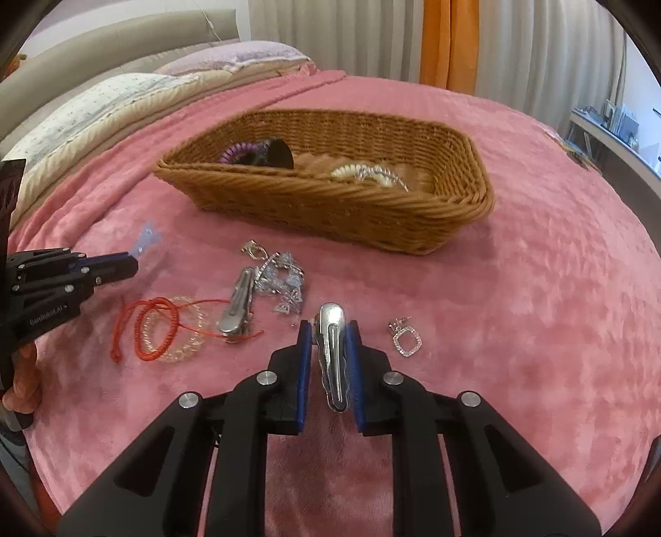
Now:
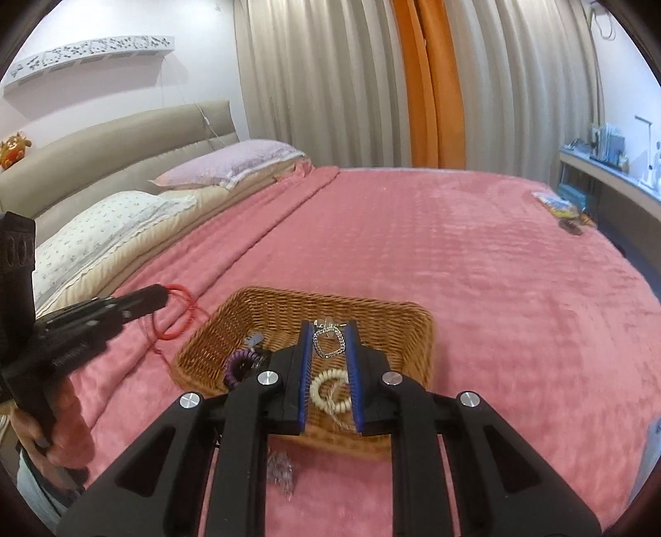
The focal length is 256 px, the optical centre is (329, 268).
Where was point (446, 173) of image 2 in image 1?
[455, 93]
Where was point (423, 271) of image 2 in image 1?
hidden
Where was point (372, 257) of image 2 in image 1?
hidden
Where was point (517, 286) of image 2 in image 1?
[534, 168]
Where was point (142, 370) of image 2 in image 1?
[115, 210]
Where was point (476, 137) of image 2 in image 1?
[488, 76]
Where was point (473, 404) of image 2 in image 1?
on the gripper
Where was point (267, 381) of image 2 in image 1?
on the gripper
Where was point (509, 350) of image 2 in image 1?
[538, 204]
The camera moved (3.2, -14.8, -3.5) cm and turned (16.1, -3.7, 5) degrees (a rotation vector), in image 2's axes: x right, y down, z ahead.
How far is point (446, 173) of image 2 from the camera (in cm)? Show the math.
Same point in image 1: (455, 93)
Lens distortion: too large to triangulate
Depth ≈ 111.3 cm
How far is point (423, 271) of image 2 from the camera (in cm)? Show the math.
Same point in image 1: hidden, so can't triangulate
Depth ≈ 44.9 cm
